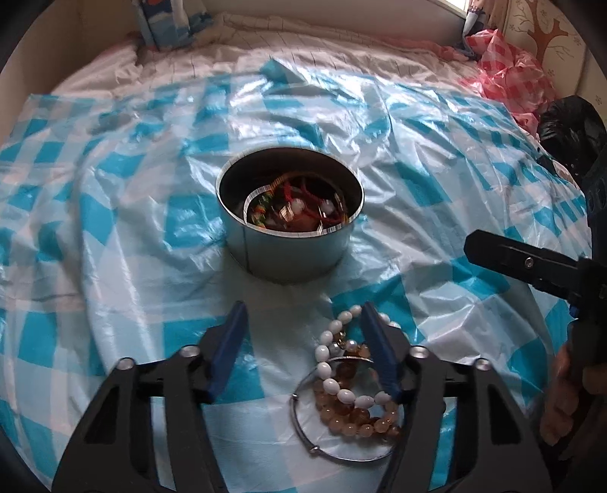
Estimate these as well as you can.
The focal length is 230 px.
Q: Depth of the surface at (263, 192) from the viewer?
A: about 173mm
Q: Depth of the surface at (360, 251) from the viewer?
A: about 179mm
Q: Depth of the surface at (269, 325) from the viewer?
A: about 140mm
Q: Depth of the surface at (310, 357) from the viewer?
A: about 130mm
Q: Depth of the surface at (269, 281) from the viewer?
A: about 159mm
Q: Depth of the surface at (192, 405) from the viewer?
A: about 50mm
